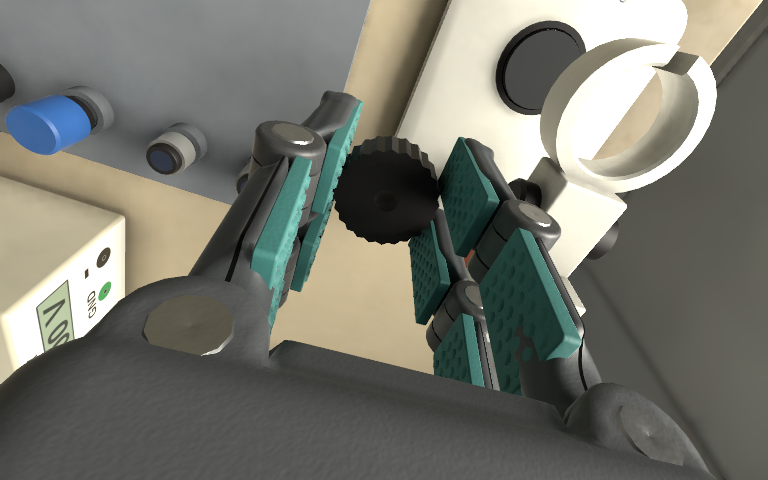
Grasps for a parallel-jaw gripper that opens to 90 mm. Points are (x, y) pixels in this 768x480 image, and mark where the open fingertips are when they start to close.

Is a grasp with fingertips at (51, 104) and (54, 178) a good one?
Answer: No

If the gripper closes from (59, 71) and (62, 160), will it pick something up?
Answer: Yes

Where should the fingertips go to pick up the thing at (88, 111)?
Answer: [[32, 82], [89, 152]]

